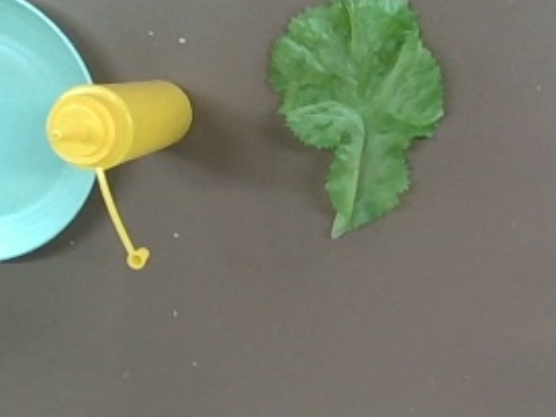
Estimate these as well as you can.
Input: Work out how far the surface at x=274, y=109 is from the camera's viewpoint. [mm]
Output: about 570 millimeters
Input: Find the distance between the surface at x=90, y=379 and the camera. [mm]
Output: about 634 millimeters
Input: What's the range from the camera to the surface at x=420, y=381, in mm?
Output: about 594 millimeters
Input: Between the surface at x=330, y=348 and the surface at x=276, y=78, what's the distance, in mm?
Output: about 205 millimeters
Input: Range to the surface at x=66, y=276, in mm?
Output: about 620 millimeters
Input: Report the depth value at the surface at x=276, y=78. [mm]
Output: about 562 millimeters
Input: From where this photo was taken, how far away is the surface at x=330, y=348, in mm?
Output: about 600 millimeters
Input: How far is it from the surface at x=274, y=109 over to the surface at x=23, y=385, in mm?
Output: about 296 millimeters
